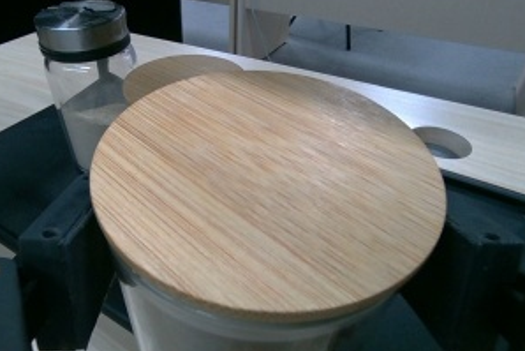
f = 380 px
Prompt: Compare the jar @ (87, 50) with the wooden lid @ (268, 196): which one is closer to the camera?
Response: the wooden lid

